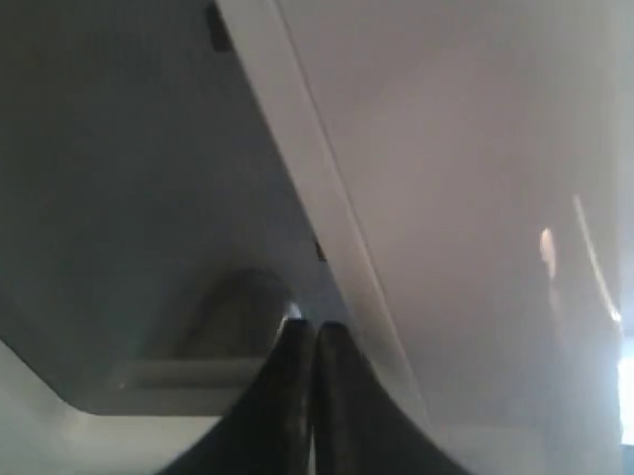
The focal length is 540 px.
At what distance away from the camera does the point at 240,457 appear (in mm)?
69

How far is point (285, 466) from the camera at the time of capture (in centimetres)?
6.7

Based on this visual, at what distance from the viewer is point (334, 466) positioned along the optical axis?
75 millimetres

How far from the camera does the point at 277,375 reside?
3.62 inches

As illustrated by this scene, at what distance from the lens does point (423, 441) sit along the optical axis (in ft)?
0.250

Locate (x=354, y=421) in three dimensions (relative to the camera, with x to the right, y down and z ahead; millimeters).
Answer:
(5, 27, 80)

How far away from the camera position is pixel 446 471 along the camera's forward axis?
0.068m

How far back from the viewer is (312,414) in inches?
4.04

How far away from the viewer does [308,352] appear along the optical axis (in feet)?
0.332

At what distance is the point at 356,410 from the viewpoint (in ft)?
0.271
